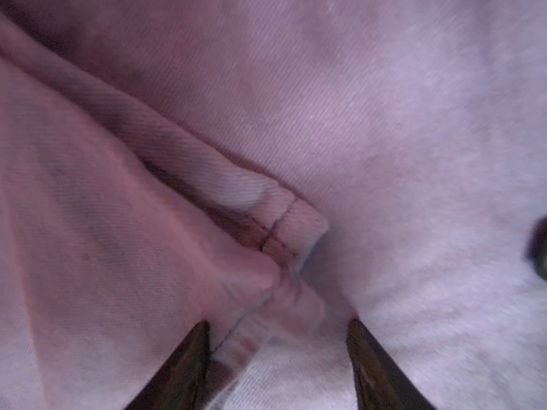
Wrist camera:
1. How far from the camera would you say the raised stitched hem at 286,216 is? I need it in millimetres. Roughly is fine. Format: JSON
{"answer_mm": 87}
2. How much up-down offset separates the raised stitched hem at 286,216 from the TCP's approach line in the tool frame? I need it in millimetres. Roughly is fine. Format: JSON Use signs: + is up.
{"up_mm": 45}
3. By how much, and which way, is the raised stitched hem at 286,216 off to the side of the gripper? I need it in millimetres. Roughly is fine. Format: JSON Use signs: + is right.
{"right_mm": 4}
